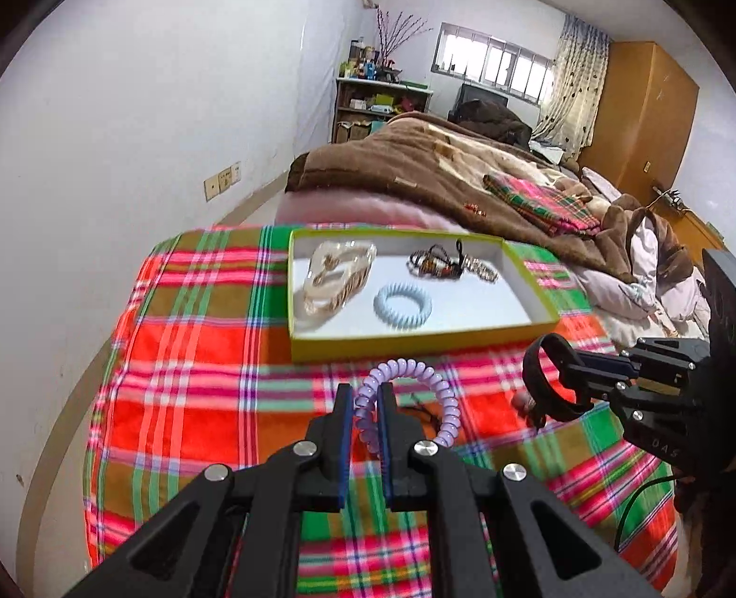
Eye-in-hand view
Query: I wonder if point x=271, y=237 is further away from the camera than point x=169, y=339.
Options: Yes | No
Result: Yes
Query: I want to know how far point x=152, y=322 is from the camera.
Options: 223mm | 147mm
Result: 223mm
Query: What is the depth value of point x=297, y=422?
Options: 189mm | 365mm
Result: 189mm
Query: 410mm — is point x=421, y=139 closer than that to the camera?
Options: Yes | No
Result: No
